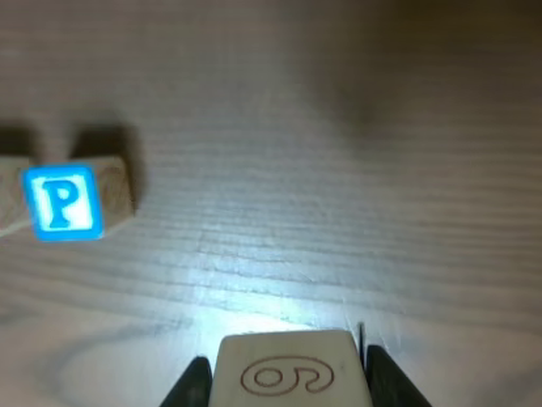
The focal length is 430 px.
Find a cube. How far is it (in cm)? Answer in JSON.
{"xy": [80, 204], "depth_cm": 16.9}
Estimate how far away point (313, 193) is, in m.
0.188
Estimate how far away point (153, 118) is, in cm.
18.6
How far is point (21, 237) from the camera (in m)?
0.211
